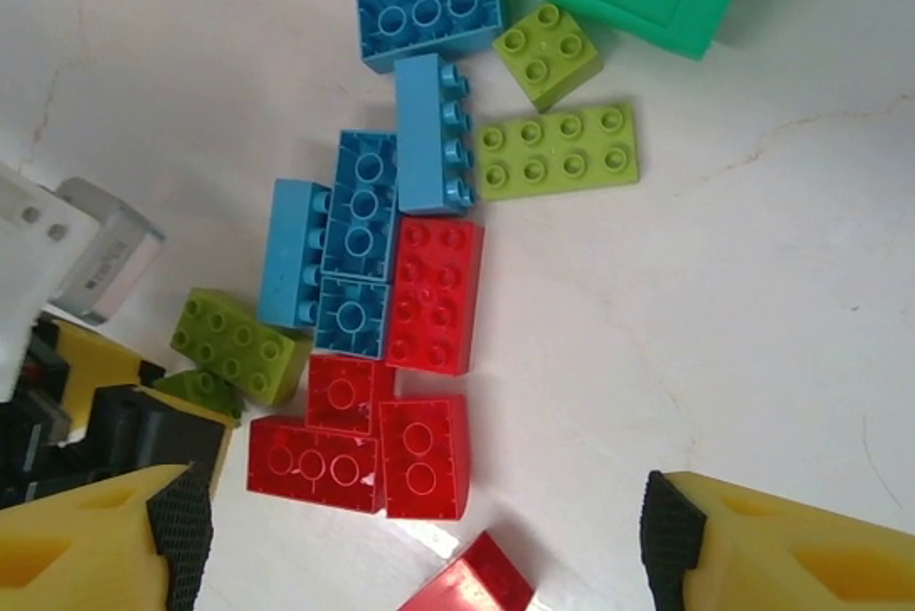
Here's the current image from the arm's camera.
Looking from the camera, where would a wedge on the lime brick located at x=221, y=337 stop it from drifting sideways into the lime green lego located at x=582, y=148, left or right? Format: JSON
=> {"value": "right"}
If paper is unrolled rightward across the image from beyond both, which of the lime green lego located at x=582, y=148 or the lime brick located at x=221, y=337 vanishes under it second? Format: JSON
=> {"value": "the lime green lego"}
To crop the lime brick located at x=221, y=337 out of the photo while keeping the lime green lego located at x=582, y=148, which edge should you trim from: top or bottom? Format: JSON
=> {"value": "bottom"}
